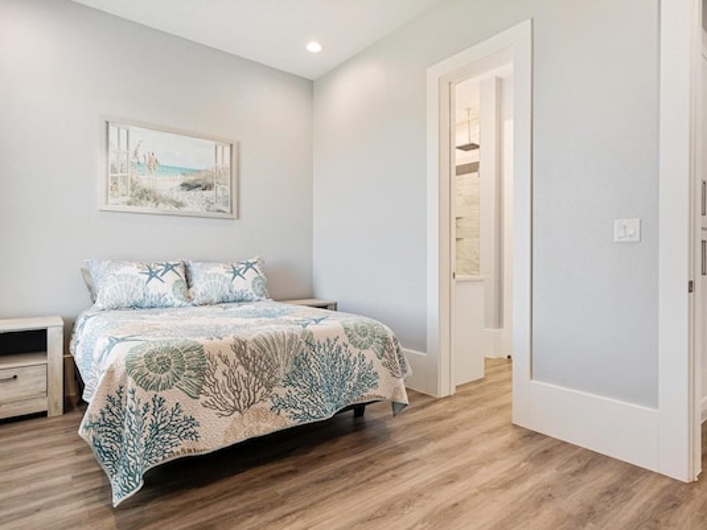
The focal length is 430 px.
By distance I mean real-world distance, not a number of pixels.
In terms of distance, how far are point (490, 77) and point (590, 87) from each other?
7.46 feet

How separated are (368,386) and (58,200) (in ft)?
8.39

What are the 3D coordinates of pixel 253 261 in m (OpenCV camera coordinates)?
(-0.84, -0.03, 3.65)

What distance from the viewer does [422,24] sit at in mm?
3158

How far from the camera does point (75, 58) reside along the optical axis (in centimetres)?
318

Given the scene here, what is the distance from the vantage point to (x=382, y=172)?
11.5 feet

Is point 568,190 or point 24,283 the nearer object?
point 568,190

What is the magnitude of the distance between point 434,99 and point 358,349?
6.08 feet

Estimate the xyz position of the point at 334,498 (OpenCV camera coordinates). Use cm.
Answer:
(-7, 94, 175)

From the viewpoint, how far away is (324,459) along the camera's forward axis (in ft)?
6.91

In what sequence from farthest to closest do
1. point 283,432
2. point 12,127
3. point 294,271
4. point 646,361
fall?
point 294,271 > point 12,127 > point 283,432 > point 646,361

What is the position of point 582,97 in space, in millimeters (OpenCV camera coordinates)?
(1203, -882, 2249)

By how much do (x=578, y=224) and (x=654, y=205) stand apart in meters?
0.36

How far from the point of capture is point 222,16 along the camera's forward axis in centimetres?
326

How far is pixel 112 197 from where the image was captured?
332cm

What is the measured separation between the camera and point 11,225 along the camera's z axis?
2.95m

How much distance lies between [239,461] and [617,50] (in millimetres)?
2724

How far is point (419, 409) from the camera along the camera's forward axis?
9.24ft

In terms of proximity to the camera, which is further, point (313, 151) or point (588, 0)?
point (313, 151)

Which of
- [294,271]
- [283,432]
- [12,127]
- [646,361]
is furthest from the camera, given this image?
[294,271]

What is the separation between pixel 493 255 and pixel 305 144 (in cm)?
219

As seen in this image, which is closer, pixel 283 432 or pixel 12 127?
pixel 283 432

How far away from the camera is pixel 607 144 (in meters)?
2.15
